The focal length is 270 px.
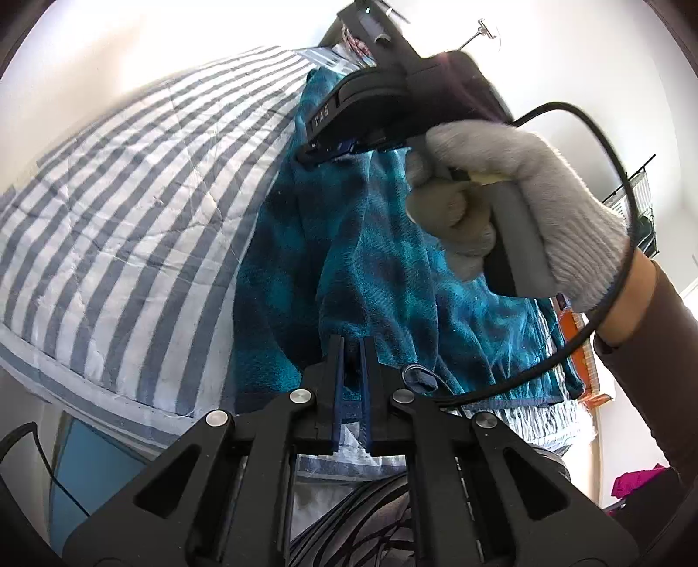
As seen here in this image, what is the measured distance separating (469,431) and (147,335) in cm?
14.2

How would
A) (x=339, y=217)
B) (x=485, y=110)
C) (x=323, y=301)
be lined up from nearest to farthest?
1. (x=485, y=110)
2. (x=323, y=301)
3. (x=339, y=217)

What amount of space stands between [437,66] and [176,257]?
16.7 centimetres

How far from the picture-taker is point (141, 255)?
11.7cm

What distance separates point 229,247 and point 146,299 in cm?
6.4

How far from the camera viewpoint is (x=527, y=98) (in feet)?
4.064

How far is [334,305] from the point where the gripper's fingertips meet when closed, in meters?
0.029

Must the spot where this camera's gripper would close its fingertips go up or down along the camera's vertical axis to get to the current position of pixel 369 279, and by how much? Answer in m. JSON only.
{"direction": "up", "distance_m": 0.033}

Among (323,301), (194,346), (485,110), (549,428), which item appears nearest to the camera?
(485,110)

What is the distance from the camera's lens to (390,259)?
19.9 centimetres

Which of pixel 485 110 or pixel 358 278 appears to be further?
pixel 358 278

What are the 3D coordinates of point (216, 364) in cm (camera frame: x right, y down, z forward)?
(-6.8, 4.5, 11.9)

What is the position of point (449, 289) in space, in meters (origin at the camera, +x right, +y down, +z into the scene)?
(0.093, 0.012, 0.238)

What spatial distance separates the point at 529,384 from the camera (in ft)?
0.873

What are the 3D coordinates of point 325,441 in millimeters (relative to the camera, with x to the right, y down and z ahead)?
(-7, 46, 64)

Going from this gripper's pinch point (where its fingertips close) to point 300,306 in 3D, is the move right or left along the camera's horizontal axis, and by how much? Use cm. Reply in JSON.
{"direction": "left", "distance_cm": 2.9}

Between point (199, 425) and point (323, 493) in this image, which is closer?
point (199, 425)

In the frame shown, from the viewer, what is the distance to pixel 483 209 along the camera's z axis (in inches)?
4.52

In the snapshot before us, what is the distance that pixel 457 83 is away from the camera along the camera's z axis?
83 mm

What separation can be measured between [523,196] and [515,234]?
1.9cm

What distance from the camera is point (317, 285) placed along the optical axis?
0.553 ft

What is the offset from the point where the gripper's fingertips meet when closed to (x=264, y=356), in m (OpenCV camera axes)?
(-0.043, 0.006, -0.003)

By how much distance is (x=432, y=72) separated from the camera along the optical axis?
87mm

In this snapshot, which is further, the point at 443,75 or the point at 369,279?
the point at 369,279

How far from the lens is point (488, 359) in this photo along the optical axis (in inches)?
9.10

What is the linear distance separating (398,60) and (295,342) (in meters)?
0.158

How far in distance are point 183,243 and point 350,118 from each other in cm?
11.9
